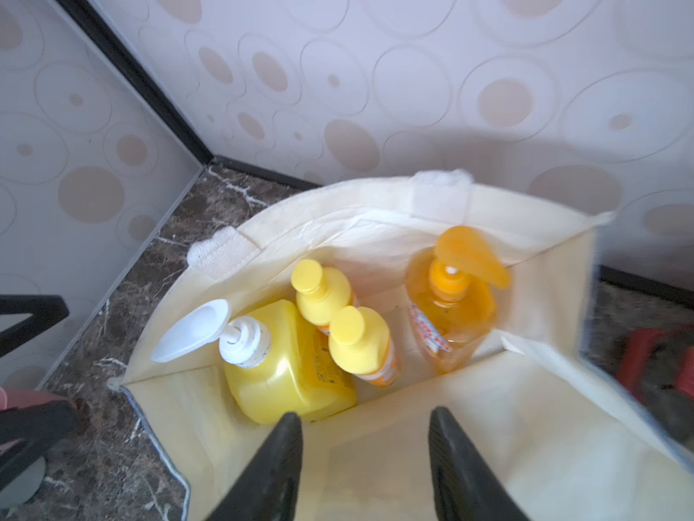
is it lined up with the amber pump bottle near (x=450, y=306) within 44 mm or not
A: No
B: Yes
=> A: No
How far forward along the tool axis does the big yellow white-pump bottle near (x=283, y=366) sit relative to the gripper's fingertips?
A: 201 mm
B: 111 mm
=> B: 111 mm
Determine if the end effector, advanced 75 mm along its pointing direction, would still be short of the amber pump bottle near (x=450, y=306).
A: No
B: Yes
=> B: Yes
Horizontal alignment with the big yellow white-pump bottle near (x=283, y=366) requires moving which way, left or right?
A: left
B: right
=> A: left
